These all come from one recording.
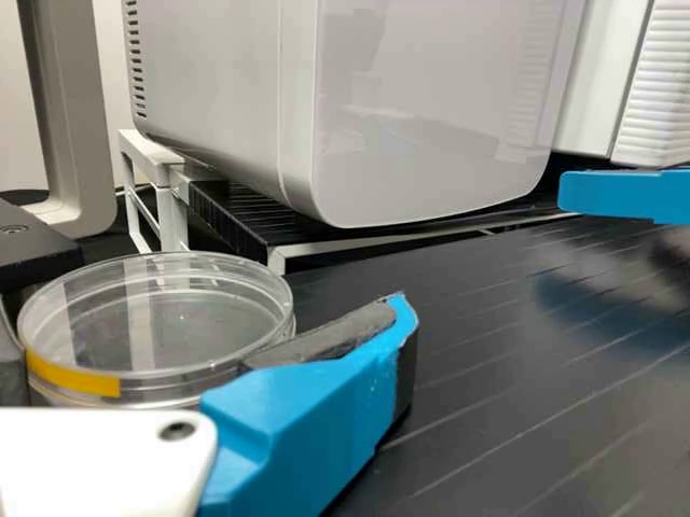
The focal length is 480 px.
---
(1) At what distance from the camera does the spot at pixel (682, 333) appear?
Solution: 8.3 inches.
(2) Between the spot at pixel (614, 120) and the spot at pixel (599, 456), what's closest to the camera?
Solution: The spot at pixel (599, 456).
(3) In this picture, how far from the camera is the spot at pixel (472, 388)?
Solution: 6.6 inches.
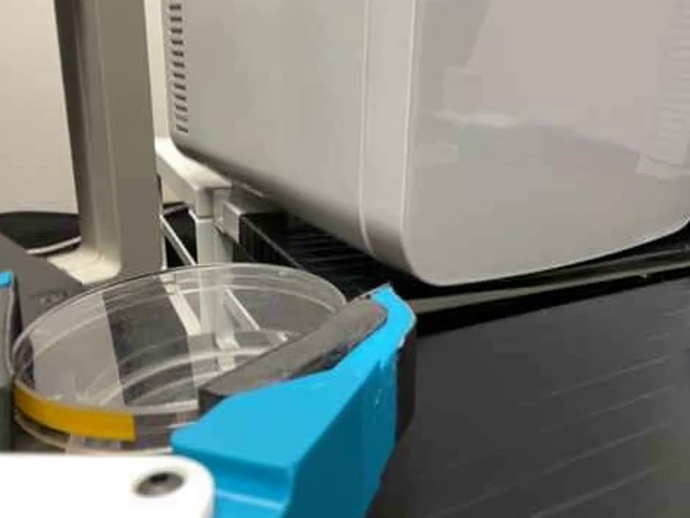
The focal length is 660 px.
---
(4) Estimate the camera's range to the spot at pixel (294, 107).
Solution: 14.0 inches.
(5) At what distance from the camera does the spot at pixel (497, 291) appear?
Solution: 14.2 inches.
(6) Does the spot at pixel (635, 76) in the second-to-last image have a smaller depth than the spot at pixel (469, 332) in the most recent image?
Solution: Nope.
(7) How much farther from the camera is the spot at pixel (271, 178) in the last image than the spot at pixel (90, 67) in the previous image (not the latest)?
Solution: 5.6 inches.
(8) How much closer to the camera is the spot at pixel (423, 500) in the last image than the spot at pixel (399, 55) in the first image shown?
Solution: 3.5 inches.
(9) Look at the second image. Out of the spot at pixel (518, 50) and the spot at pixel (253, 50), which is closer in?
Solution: The spot at pixel (518, 50).
